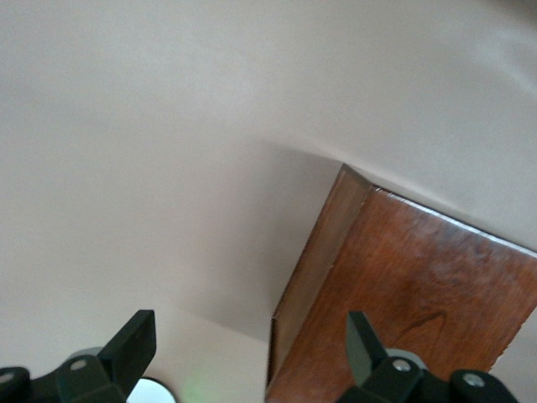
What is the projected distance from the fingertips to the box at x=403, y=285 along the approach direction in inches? 9.4 inches
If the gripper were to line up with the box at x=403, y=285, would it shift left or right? right
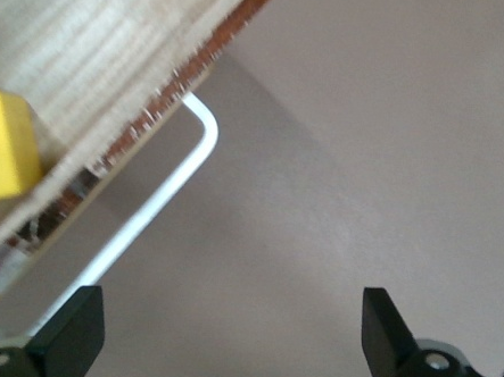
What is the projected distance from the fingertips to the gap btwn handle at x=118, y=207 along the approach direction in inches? 8.3 inches
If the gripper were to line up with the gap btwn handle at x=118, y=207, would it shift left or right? left
